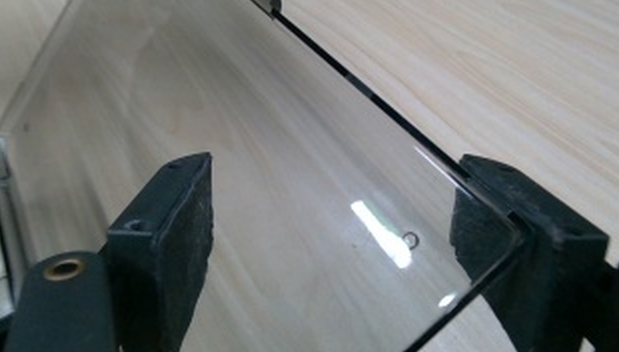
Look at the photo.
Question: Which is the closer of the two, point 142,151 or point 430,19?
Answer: point 142,151

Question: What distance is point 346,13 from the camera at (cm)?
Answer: 31.9 centimetres

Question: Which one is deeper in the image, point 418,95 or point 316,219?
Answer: point 418,95

